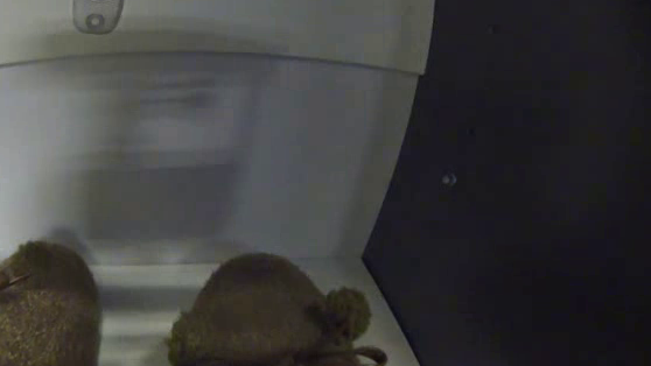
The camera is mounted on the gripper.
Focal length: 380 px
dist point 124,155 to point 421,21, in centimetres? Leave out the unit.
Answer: 18.7
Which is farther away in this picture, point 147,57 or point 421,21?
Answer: point 421,21
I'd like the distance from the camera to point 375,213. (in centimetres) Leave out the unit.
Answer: 26.2
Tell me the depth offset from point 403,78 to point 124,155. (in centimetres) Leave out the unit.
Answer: -2.8
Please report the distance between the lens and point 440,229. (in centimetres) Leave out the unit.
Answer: 19.9
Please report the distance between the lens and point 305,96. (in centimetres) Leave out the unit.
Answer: 20.0
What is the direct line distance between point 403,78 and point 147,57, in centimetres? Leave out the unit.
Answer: 13.7
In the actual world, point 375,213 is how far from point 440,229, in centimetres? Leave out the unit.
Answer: 6.9
